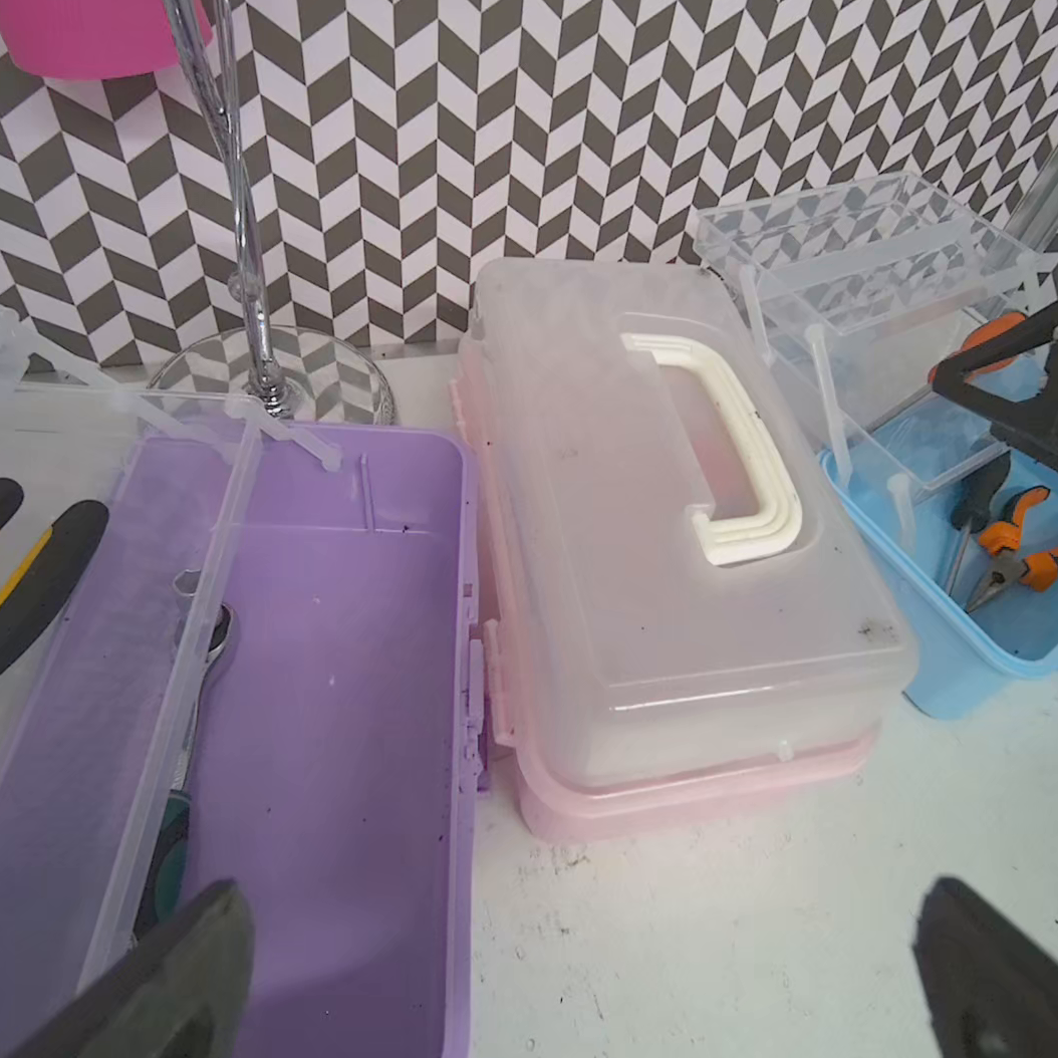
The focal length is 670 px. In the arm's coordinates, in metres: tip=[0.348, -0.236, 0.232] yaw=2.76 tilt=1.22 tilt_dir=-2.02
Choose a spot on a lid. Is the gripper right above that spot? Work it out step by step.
Lid: pixel (721, 641)
Spot straight below the gripper: (449, 1027)
Error right in the picture ≈ 0.090 m
Error up in the picture ≈ 0.109 m
Picture right, in the arm's axes = (cos(yaw), sin(yaw)) = (cos(2.76), sin(2.76)) = (-0.928, 0.372)
Picture up, in the arm's axes = (-sin(yaw), cos(yaw)) = (-0.372, -0.928)
Move = error right · picture right + error up · picture up = 0.090 · (-0.928, 0.372) + 0.109 · (-0.372, -0.928) = (-0.124, -0.068) m
Target = tip + move = (0.348, -0.236) + (-0.124, -0.068) = (0.224, -0.304) m
Distance to move = √((-0.124)² + (-0.068)²) = 0.141 m
Lined up (within 0.02 m)? 0.141 ≥ 0.02, so no
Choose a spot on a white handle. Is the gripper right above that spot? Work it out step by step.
White handle: pixel (748, 537)
Spot straight below the gripper: (449, 1027)
Error right in the picture ≈ 0.109 m
Error up in the picture ≈ 0.156 m
Picture right, in the arm's axes = (cos(yaw), sin(yaw)) = (cos(2.76), sin(2.76)) = (-0.928, 0.372)
Picture up, in the arm's axes = (-sin(yaw), cos(yaw)) = (-0.372, -0.928)
Move = error right · picture right + error up · picture up = 0.109 · (-0.928, 0.372) + 0.156 · (-0.372, -0.928) = (-0.159, -0.104) m
Target = tip + move = (0.348, -0.236) + (-0.159, -0.104) = (0.189, -0.340) m
Distance to move = √((-0.159)² + (-0.104)²) = 0.190 m
Lined up (within 0.02 m)? 0.190 ≥ 0.02, so no
